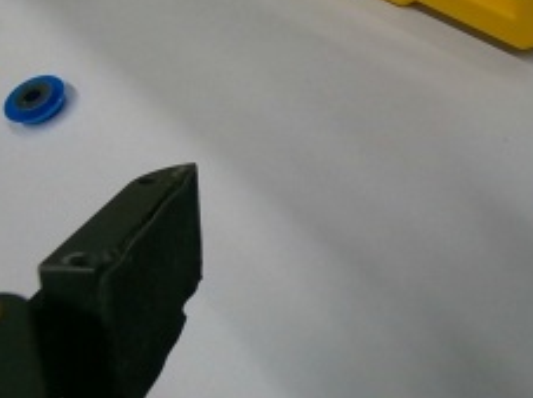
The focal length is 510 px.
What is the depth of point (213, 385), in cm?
16.5
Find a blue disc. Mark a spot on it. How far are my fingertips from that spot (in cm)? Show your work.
Where the fingertips would meet: at (376, 194), depth ≈ 11.2 cm
Blue disc: at (34, 102), depth ≈ 24.2 cm
Ahead = object depth - fingertip depth = 24.2 - 11.2 = 13.0 cm
Right of the fingertips ≈ -15.2 cm
Down from the fingertips ≈ -3.4 cm
Distance = sqrt(ahead^2 + right^2 + down^2) = sqrt(13.0^2 + (-15.2)^2 + (-3.4)^2) = 20.3 cm
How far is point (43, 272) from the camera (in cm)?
6.5
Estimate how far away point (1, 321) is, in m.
0.062
